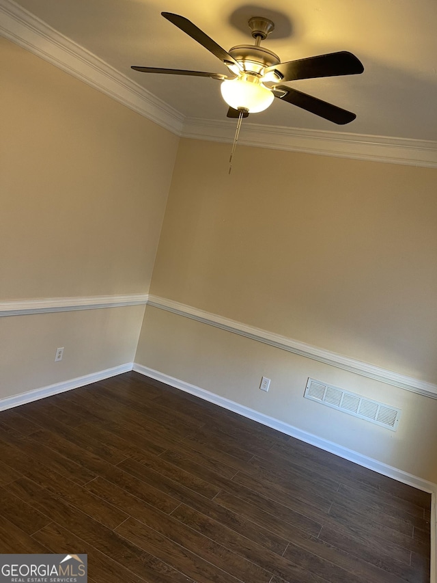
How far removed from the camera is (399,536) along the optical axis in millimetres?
2471

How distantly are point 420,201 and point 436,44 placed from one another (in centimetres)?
144

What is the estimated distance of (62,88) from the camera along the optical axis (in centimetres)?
261

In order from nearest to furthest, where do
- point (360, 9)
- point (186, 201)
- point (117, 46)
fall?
point (360, 9) < point (117, 46) < point (186, 201)

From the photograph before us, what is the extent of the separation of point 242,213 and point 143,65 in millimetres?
1400

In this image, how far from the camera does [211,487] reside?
254cm

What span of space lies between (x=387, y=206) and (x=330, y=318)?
96 cm

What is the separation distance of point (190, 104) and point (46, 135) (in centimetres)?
122

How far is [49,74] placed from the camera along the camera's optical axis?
98.8 inches

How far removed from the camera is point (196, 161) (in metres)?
3.77

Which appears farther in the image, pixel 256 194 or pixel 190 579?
pixel 256 194

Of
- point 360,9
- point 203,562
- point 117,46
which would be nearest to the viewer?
point 360,9

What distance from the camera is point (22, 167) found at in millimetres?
2498

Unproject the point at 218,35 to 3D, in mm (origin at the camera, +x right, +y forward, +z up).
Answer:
(2, 2039, 1276)

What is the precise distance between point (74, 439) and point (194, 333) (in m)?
1.45

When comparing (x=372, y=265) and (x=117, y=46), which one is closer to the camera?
(x=117, y=46)

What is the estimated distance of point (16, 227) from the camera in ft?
8.42

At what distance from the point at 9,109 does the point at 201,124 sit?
175 cm

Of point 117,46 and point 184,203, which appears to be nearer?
point 117,46

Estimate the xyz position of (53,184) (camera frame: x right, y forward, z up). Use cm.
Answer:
(-110, 273, 71)

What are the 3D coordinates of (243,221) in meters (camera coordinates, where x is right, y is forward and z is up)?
(0.22, 3.58, 0.61)

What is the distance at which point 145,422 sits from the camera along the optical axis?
3137mm

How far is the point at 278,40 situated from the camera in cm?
196
